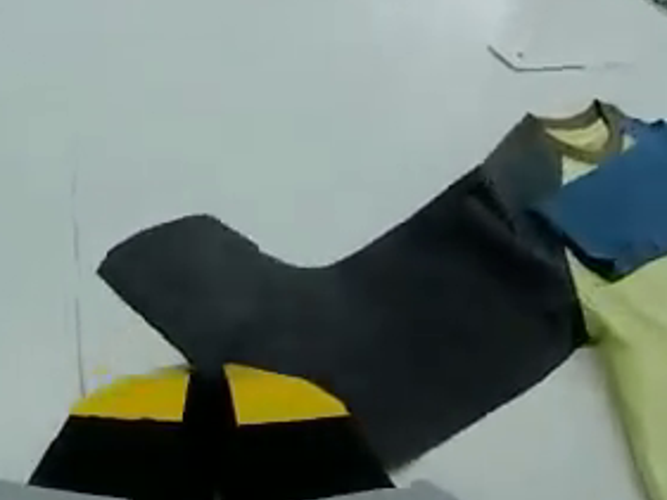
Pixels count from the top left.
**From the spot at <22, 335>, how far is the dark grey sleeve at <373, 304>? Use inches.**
7.6in

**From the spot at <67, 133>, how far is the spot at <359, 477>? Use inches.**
13.8in

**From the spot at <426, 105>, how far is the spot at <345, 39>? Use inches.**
5.1in

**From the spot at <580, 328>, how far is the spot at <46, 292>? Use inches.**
12.8in

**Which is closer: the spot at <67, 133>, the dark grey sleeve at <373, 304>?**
The dark grey sleeve at <373, 304>

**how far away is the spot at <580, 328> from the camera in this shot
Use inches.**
11.7in

